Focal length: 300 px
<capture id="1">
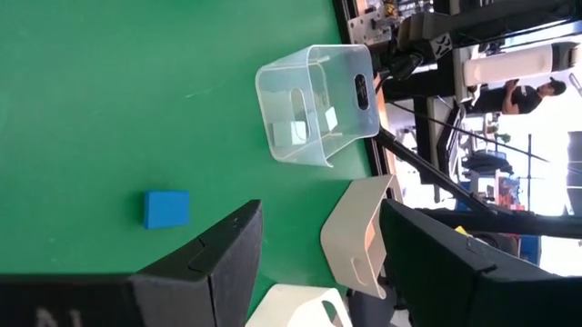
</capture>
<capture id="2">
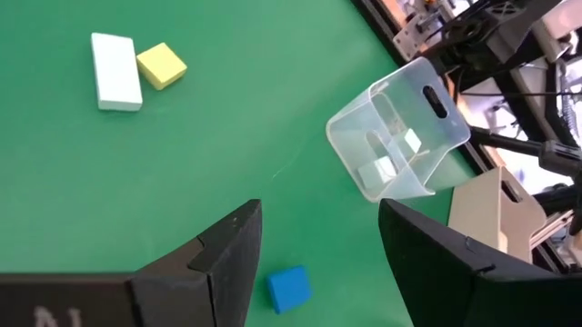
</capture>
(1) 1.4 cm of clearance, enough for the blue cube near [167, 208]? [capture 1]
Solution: No.
